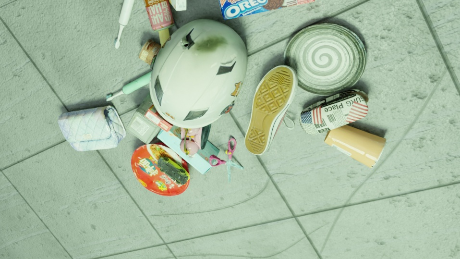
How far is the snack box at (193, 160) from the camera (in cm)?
125.0
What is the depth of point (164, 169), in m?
1.304
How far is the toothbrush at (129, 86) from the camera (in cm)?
125.6
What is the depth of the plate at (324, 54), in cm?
101.0
